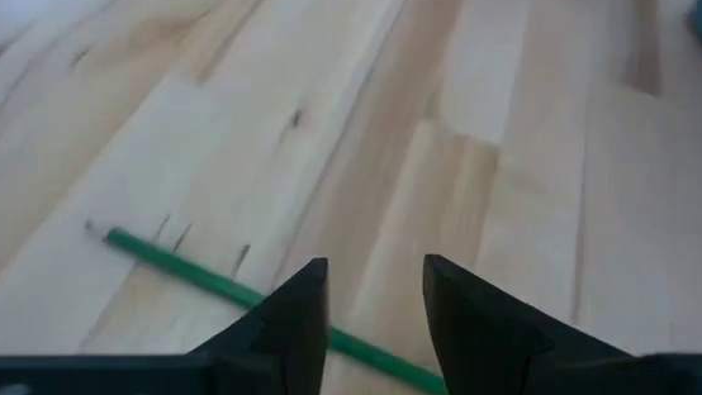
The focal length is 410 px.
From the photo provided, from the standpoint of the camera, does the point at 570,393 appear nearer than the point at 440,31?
Yes

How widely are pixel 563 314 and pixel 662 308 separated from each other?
0.048m

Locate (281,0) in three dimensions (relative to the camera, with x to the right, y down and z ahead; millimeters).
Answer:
(-43, -122, 252)

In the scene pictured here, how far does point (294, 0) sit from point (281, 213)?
0.484 feet

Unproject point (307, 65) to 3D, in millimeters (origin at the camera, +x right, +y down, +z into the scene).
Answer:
(-25, -74, 229)

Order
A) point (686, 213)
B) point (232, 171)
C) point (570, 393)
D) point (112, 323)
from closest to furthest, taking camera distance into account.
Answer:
point (570, 393) < point (112, 323) < point (232, 171) < point (686, 213)

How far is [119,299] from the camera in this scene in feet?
0.511

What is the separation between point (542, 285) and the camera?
0.601ft

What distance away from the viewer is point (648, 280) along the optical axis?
19.1cm

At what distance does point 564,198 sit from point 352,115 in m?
0.114

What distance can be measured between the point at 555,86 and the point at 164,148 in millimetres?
221

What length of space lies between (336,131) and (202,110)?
0.069 meters

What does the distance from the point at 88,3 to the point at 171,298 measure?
0.613ft

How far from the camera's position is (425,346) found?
6.43 inches

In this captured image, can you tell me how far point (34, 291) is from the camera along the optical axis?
0.500ft

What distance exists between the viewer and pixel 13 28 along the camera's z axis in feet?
0.701

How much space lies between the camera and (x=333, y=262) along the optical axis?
0.175 metres

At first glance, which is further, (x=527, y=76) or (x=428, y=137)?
(x=527, y=76)

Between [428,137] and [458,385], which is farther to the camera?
[428,137]

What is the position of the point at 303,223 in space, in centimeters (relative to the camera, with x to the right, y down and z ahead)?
(-2.1, 1.2, 18.2)

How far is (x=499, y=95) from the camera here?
237mm

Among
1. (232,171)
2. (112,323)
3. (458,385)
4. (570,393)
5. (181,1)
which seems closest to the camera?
(570,393)

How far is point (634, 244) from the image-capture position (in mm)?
200
